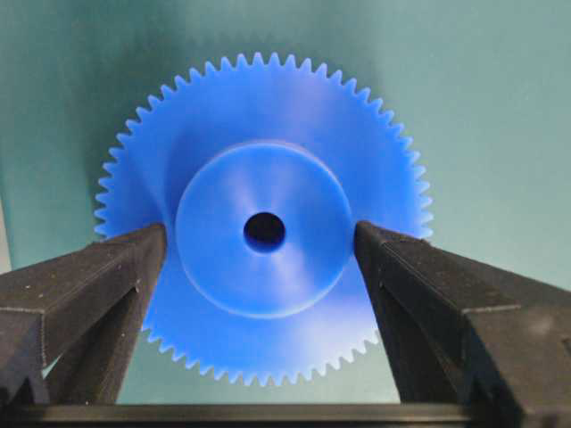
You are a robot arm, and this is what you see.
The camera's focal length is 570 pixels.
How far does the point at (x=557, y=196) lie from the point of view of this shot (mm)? 177mm from the camera.
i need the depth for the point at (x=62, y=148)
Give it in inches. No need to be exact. Depth: 7in.
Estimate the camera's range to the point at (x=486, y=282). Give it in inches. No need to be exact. Roughly 4in from the viewpoint.
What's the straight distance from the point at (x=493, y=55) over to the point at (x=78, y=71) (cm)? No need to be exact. roughly 13cm
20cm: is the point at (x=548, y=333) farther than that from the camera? no
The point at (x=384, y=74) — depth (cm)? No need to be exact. The camera is 17cm from the point at (x=384, y=74).
